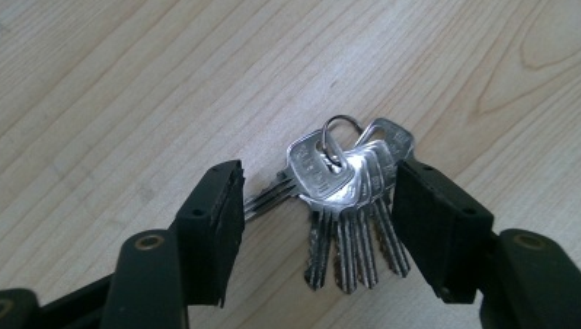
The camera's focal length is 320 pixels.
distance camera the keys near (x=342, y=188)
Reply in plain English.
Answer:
The depth of the keys near (x=342, y=188) is 0.117 m.
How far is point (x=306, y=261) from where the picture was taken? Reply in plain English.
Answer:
Looking through the camera, point (x=306, y=261) is about 0.120 m away.
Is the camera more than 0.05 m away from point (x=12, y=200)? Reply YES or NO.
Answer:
YES.
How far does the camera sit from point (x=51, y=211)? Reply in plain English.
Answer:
Point (x=51, y=211) appears at a camera distance of 0.123 m.
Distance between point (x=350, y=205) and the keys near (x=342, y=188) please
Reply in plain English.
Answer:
The segment joining point (x=350, y=205) and the keys near (x=342, y=188) has a length of 0.007 m.
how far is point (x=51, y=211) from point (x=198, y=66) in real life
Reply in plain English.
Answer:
The straight-line distance between point (x=198, y=66) and point (x=51, y=211) is 0.082 m.
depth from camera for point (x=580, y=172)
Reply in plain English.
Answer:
The camera sees point (x=580, y=172) at a depth of 0.122 m.
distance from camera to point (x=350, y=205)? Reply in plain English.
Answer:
The z-distance from the camera to point (x=350, y=205) is 0.117 m.
